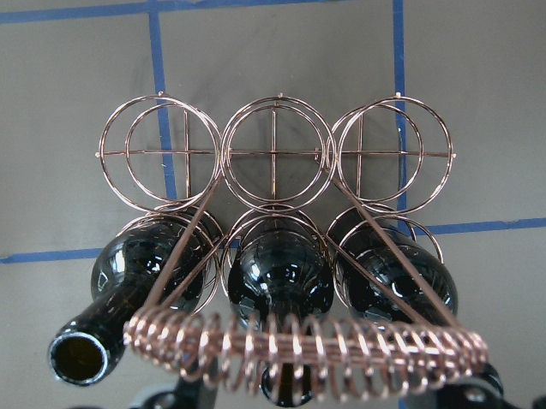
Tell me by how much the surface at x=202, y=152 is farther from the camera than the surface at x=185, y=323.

Roughly 11.8 inches

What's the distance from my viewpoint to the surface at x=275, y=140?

Roughly 15.6 inches

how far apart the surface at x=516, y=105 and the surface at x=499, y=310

Roughly 8.7 inches

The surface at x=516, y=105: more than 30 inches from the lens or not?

No

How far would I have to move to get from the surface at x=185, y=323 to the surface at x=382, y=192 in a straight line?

Roughly 13.4 inches

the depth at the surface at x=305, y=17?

Roughly 15.0 inches

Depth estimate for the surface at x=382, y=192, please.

Roughly 16.1 inches

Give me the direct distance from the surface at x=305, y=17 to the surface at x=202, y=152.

Roughly 6.5 inches

